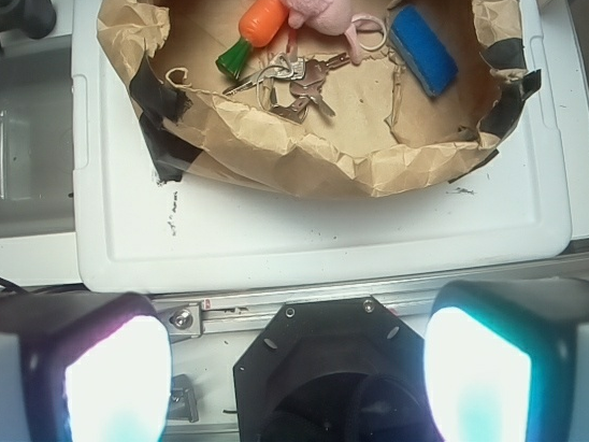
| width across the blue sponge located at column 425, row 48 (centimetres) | 3.1 |
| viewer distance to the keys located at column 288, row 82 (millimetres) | 298 |
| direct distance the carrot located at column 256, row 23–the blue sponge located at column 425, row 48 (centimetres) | 13.4 |
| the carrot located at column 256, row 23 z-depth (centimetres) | 27.7 |
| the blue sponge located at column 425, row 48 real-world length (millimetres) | 74 |
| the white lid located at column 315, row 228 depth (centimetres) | 28.7 |
